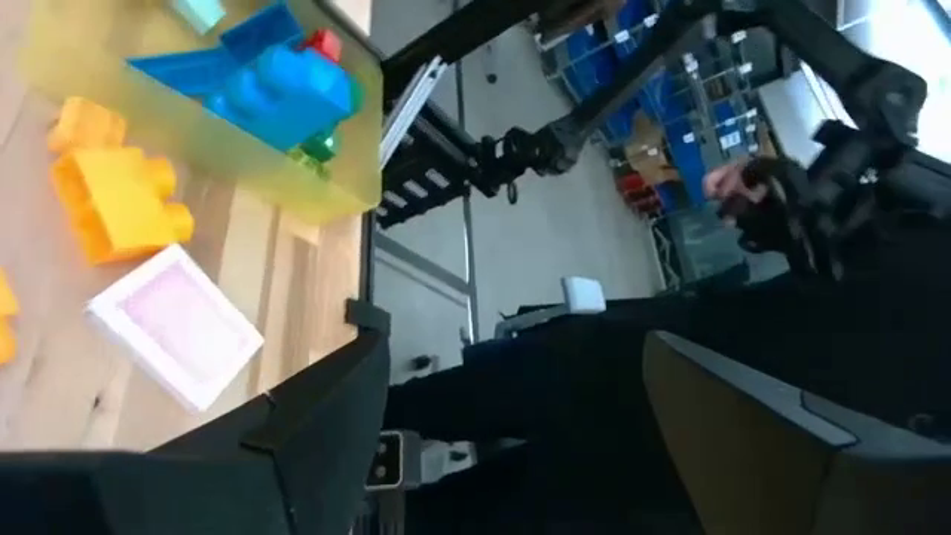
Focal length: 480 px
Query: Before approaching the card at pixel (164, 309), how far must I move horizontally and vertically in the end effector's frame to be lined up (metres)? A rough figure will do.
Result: Left 0.21m, then down 0.07m.
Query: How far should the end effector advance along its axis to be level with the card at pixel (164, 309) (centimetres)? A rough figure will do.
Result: 18cm.
